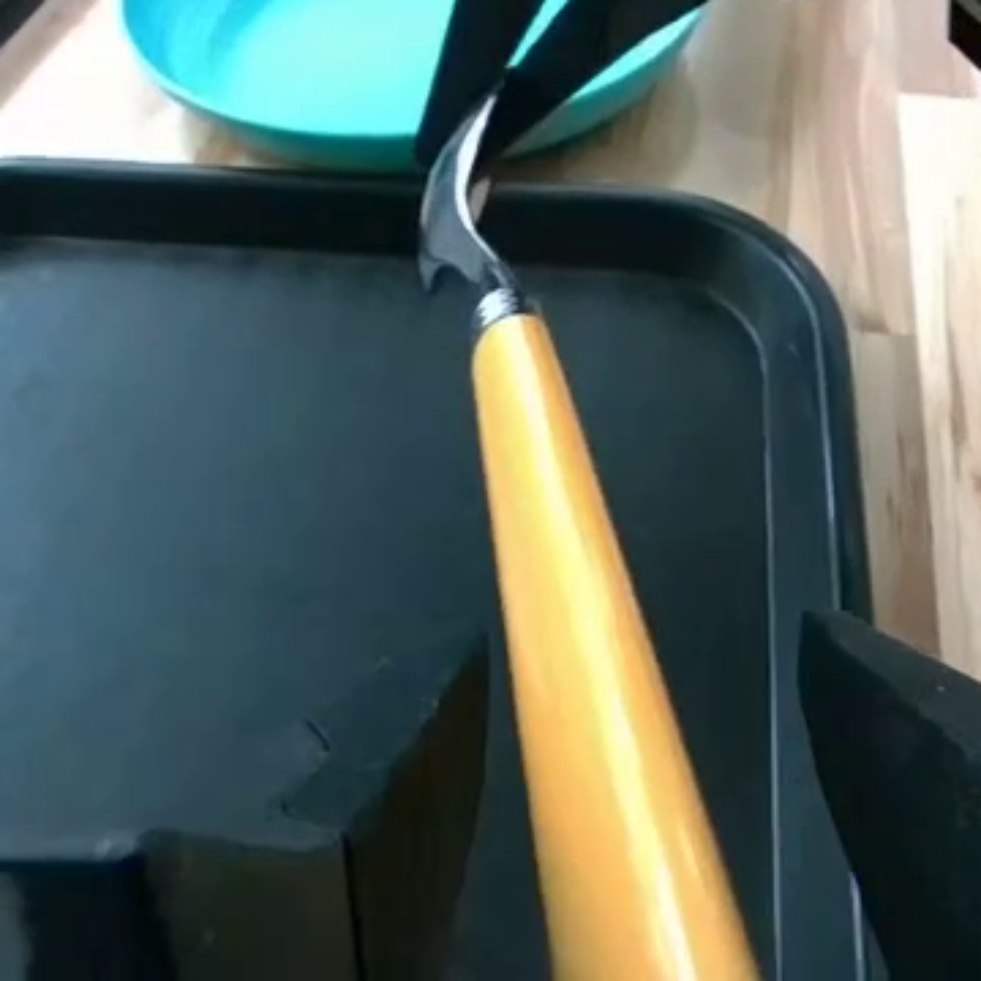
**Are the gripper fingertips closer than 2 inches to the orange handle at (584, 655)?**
Yes

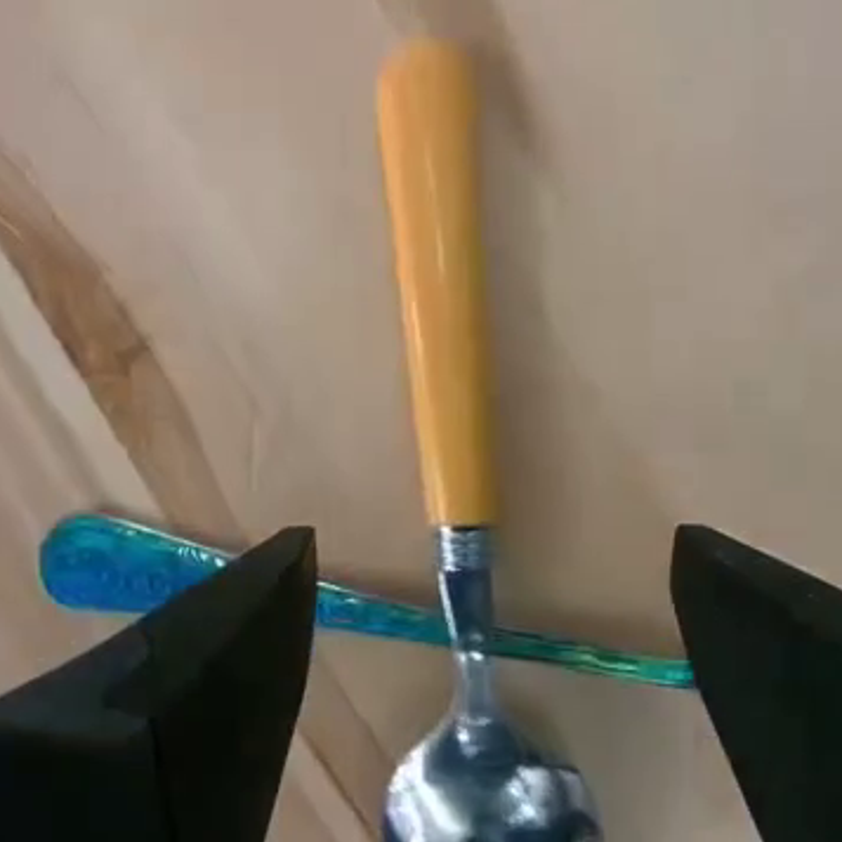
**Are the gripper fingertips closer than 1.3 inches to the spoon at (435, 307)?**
No

